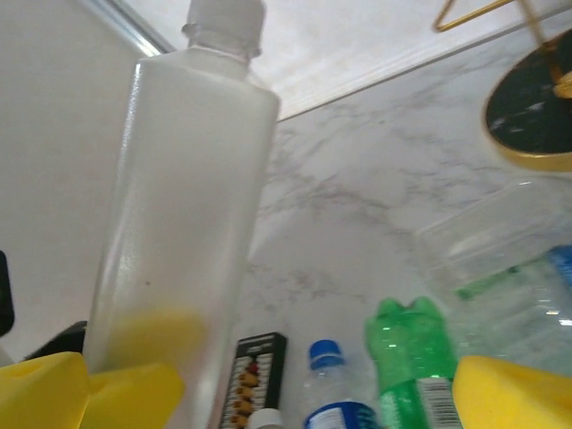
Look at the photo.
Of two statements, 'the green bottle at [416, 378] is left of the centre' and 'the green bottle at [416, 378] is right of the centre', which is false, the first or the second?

the first

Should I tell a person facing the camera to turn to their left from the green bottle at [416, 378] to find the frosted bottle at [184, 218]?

no

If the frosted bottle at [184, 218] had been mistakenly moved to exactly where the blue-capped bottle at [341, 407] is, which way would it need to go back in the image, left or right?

left

